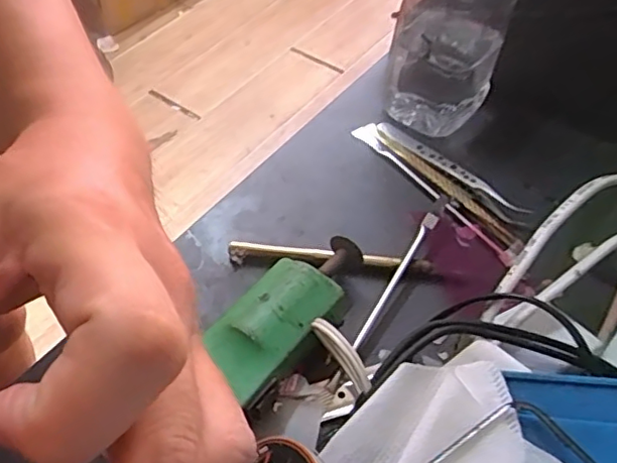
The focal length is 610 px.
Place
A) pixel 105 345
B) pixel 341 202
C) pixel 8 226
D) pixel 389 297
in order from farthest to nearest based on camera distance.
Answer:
pixel 341 202, pixel 389 297, pixel 8 226, pixel 105 345

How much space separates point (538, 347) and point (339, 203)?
0.144 meters

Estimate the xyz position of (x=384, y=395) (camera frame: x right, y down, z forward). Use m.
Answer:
(0.030, 0.067, 0.254)

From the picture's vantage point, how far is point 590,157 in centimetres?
43.2

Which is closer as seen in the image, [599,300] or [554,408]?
[554,408]

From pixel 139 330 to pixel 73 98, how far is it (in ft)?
0.479

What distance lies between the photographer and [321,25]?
195.7 cm

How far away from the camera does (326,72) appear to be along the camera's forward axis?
175.8 cm

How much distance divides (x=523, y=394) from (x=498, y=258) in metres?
0.120

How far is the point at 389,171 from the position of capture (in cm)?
40.9

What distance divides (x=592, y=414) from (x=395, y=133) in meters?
0.231

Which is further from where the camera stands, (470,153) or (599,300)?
(470,153)

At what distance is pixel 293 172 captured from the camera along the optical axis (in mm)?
402

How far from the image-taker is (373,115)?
442 mm

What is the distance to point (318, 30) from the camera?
195.6 cm

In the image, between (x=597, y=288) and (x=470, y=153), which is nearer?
(x=597, y=288)

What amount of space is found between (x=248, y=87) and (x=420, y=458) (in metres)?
1.576

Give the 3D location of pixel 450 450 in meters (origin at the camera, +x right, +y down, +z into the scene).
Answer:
(0.055, 0.086, 0.248)

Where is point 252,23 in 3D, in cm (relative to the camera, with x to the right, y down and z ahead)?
(-18.3, -65.8, 195.6)

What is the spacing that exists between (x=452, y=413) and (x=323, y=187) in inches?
6.85

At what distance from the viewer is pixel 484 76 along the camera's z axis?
42.8 centimetres

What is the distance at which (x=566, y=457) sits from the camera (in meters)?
0.241

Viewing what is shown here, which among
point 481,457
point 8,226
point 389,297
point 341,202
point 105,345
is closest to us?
point 105,345
